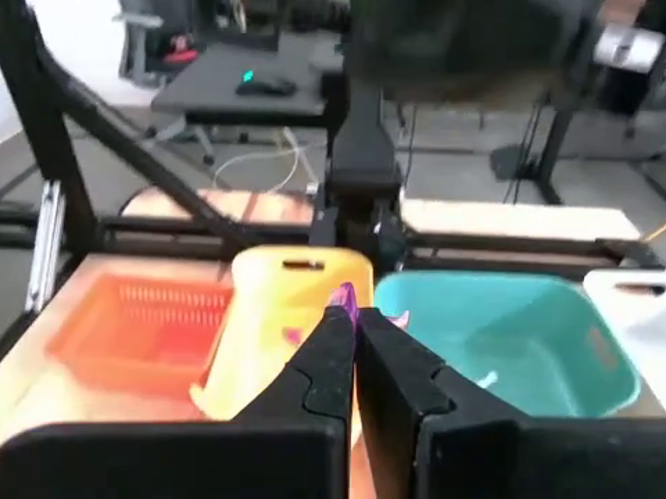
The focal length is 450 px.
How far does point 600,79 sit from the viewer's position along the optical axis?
190 mm

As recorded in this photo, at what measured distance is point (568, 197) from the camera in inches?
94.67

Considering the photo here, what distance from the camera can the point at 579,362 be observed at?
0.428 m

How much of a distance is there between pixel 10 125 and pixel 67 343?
10.247 feet

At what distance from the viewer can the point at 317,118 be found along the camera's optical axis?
2.914 feet

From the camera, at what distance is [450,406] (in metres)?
0.062

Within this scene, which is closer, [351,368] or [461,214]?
[351,368]

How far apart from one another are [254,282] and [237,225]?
0.368ft

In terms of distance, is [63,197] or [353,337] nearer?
[353,337]

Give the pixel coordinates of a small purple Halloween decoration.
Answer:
[346,294]

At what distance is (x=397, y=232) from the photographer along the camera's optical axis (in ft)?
1.938

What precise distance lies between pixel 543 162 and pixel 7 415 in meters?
2.588

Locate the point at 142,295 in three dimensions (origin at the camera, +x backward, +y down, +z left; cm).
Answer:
(-47.5, 5.0, 20.5)

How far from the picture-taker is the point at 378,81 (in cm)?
14.9

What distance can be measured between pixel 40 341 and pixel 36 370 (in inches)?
1.59

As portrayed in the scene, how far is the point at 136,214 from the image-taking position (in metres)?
0.669

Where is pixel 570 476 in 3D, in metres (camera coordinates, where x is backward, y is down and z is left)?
(-0.036, 0.018, -0.019)

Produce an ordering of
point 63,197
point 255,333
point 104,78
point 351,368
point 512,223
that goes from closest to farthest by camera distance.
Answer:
1. point 351,368
2. point 255,333
3. point 63,197
4. point 512,223
5. point 104,78
